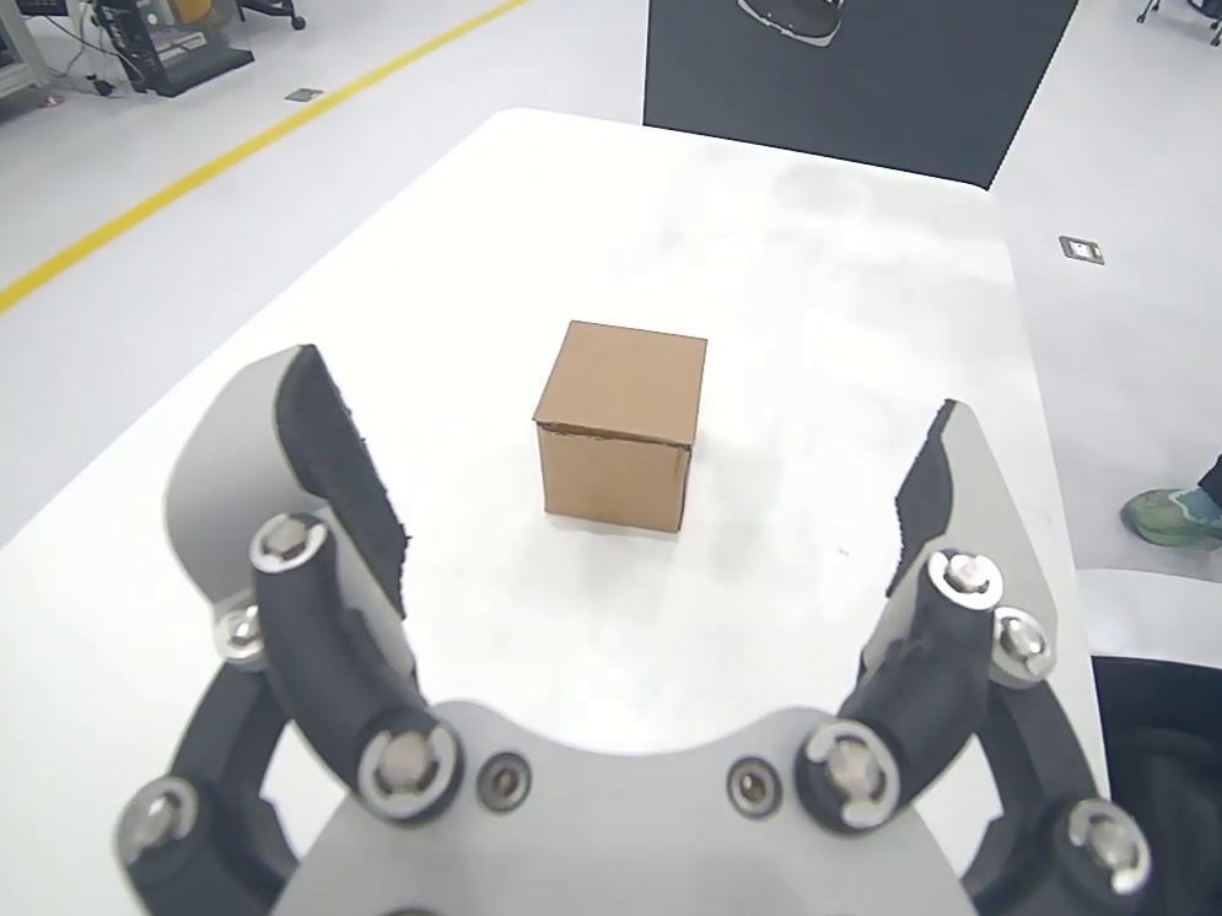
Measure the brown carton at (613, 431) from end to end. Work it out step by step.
Real span ≈ 11.1 cm
Edge pixels: (600, 520), (629, 330)
Span in the image = √((629 - 600)² + (520 - 330)²) = 192 px
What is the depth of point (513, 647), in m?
0.294
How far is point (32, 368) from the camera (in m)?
1.254
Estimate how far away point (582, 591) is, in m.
0.316
